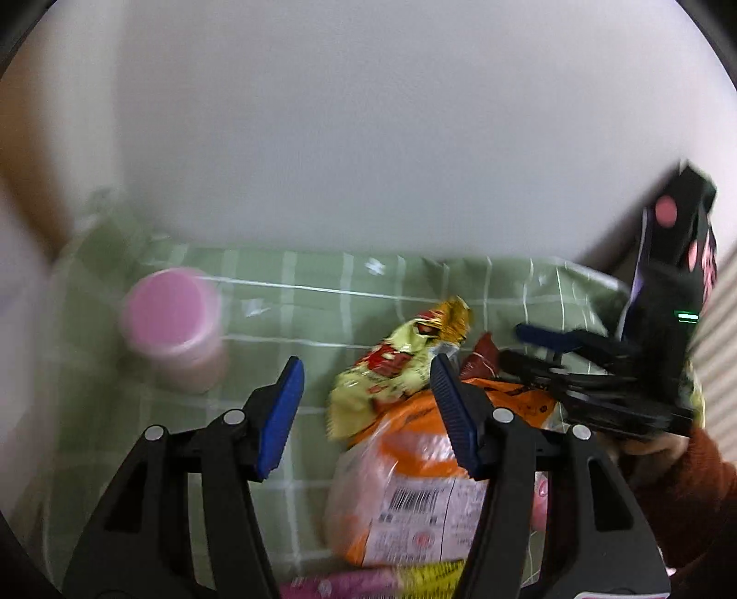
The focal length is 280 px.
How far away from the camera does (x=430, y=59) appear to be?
128 millimetres

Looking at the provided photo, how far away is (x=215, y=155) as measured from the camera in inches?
6.38

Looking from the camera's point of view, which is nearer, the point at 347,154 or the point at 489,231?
the point at 347,154

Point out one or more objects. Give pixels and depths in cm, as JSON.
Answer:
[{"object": "yellow noodle wrapper", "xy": [391, 363], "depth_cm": 18.8}, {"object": "white wall", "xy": [368, 115], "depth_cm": 15.9}, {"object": "green checked cloth", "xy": [295, 295], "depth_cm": 22.5}, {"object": "pink cylindrical container", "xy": [175, 326], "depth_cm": 11.8}]

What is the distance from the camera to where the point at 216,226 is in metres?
0.211

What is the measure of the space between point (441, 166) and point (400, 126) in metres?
0.048

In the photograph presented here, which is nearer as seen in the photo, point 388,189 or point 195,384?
point 195,384

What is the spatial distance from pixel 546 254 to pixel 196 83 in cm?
38.4

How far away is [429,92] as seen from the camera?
0.484ft

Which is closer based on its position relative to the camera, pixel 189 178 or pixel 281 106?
pixel 281 106

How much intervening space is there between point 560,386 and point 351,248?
204 mm

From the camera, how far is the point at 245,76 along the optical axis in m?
0.123

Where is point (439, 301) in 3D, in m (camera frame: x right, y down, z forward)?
(0.074, 0.006, 0.275)

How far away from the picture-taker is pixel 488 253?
0.282 m

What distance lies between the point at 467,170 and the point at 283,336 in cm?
19.3

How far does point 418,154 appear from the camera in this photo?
0.613ft

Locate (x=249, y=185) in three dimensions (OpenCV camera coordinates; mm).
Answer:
(-86, -82, 188)

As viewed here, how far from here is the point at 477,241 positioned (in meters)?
0.266
